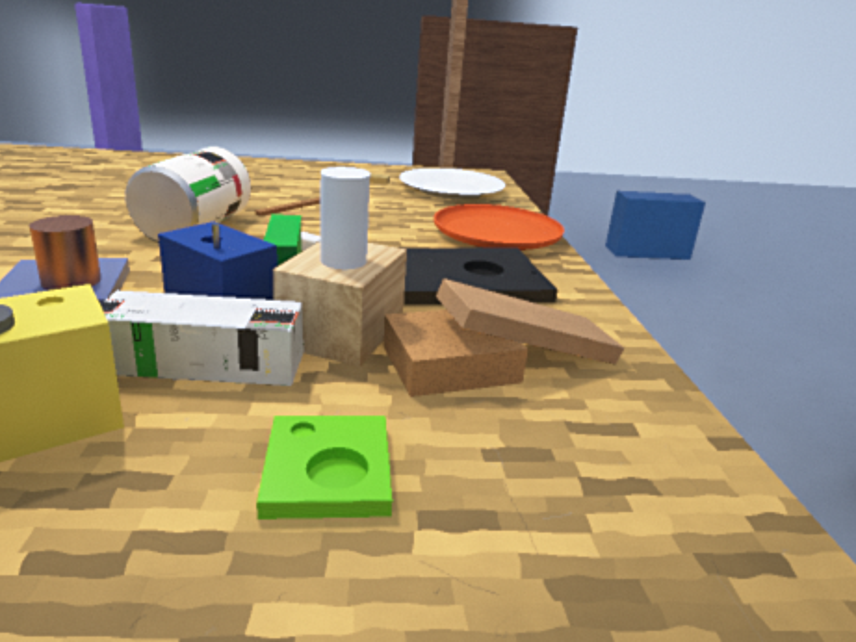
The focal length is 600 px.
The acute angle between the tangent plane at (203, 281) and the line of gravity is 0 degrees.
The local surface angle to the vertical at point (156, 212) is 0 degrees.
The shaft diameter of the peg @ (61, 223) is 3.9 cm.
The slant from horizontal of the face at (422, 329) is 0 degrees.
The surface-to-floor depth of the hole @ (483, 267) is 0.9 cm.
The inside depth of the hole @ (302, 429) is 0.4 cm.
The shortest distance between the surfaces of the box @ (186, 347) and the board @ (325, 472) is 4.2 cm.
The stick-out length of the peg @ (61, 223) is 4.5 cm.
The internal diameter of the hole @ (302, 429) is 1.2 cm.
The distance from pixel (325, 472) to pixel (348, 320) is 10.9 cm.
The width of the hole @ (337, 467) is 2.9 cm.
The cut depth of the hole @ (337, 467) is 0.7 cm.
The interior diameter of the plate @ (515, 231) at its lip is 13.6 cm.
